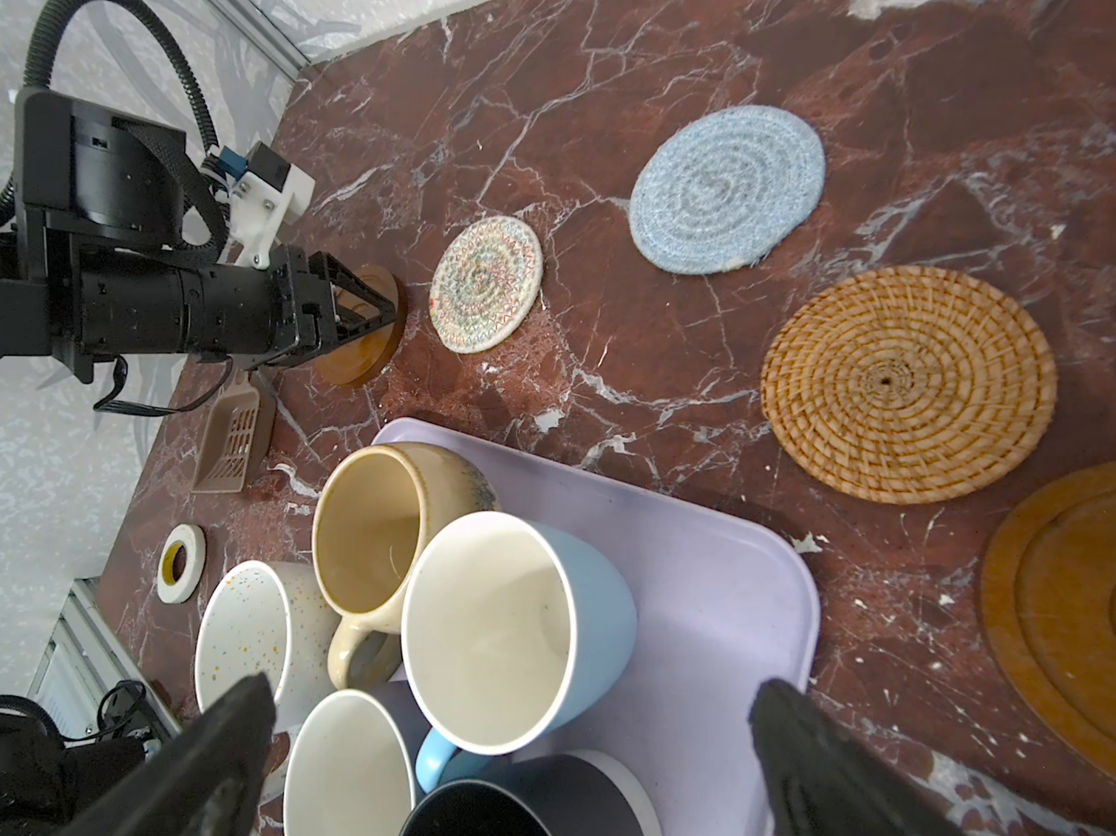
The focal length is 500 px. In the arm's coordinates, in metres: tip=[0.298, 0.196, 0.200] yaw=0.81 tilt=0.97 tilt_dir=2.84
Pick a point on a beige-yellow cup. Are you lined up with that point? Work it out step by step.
Beige-yellow cup: pixel (397, 490)
Where the gripper would land if lowered vertically: (711, 648)
Error right in the image ≈ -0.158 m
Error up in the image ≈ 0.083 m
Image right, in the arm's axes = (cos(yaw), sin(yaw)) = (cos(0.81), sin(0.81)) = (0.689, 0.724)
Image up, in the arm's axes = (-sin(yaw), cos(yaw)) = (-0.724, 0.689)
Move = error right × image right + error up × image up = -0.158 × (0.689, 0.724) + 0.083 × (-0.724, 0.689) = (-0.169, -0.057) m
Goal = tip + move = (0.298, 0.196) + (-0.169, -0.057) = (0.129, 0.139) m
Distance to move = √((-0.169)² + (-0.057)²) = 0.178 m
Lined up (within 0.02 m)? 0.178 ≥ 0.02, so no
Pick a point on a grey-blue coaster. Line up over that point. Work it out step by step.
Grey-blue coaster: pixel (727, 187)
Where the gripper would land if lowered vertically: (711, 648)
Error right in the image ≈ 0.047 m
Error up in the image ≈ 0.238 m
Image right, in the arm's axes = (cos(yaw), sin(yaw)) = (cos(0.81), sin(0.81)) = (0.689, 0.724)
Image up, in the arm's axes = (-sin(yaw), cos(yaw)) = (-0.724, 0.689)
Move = error right × image right + error up × image up = 0.047 × (0.689, 0.724) + 0.238 × (-0.724, 0.689) = (-0.140, 0.198) m
Goal = tip + move = (0.298, 0.196) + (-0.140, 0.198) = (0.158, 0.394) m
Distance to move = √((-0.140)² + 0.198²) = 0.242 m
Lined up before moving (within 0.02 m)? 0.242 ≥ 0.02, so no
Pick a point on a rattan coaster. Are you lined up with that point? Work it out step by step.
Rattan coaster: pixel (910, 366)
Where the gripper would land if lowered vertically: (711, 648)
Error right in the image ≈ 0.105 m
Error up in the image ≈ 0.113 m
Image right, in the arm's axes = (cos(yaw), sin(yaw)) = (cos(0.81), sin(0.81)) = (0.689, 0.724)
Image up, in the arm's axes = (-sin(yaw), cos(yaw)) = (-0.724, 0.689)
Move = error right × image right + error up × image up = 0.105 × (0.689, 0.724) + 0.113 × (-0.724, 0.689) = (-0.009, 0.154) m
Goal = tip + move = (0.298, 0.196) + (-0.009, 0.154) = (0.289, 0.350) m
Distance to move = √((-0.009)² + 0.154²) = 0.154 m
Lined up (within 0.02 m)? 0.154 ≥ 0.02, so no
